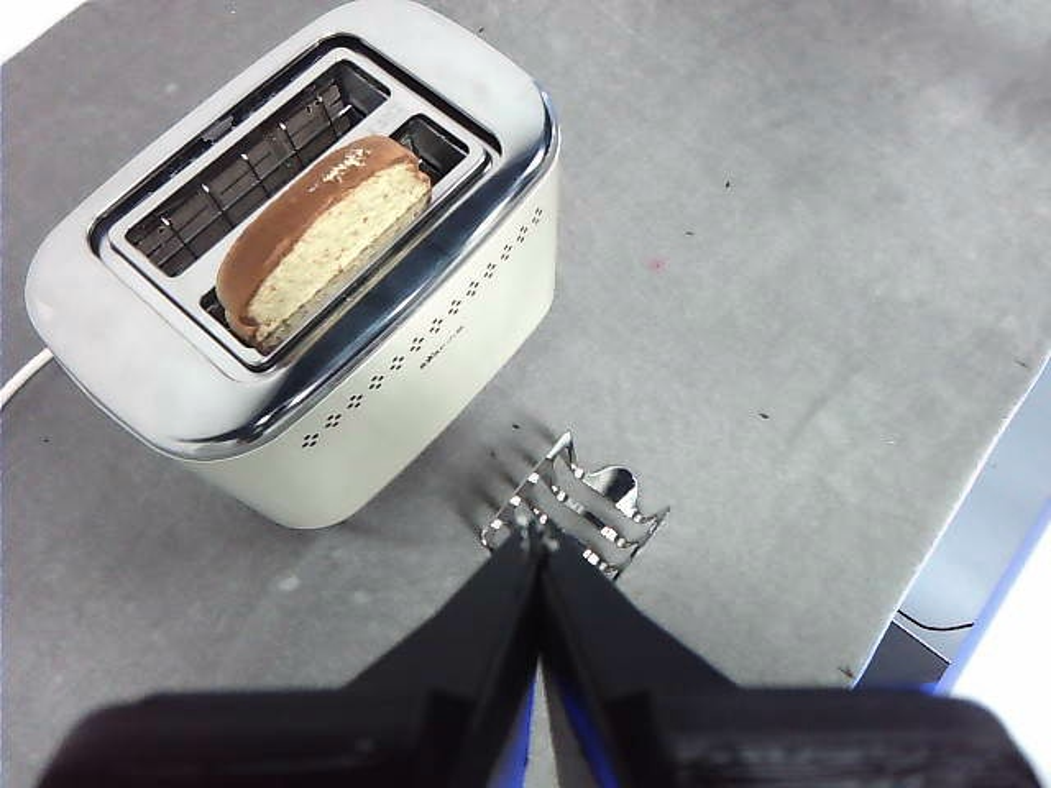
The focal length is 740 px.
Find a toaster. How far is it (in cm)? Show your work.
Location: (301, 427)
Edge pixels: (140, 437), (512, 65)
Size in the image = sqrt((512 - 140)^2 + (437 - 65)^2) = 526 px
Real size: about 24.9 cm
Distance from the camera = focal length * real size / size in the image = 740 * 24.9 / 526 = 35.0 cm
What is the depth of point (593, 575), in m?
0.107
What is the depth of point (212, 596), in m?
0.463
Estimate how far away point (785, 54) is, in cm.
61.3
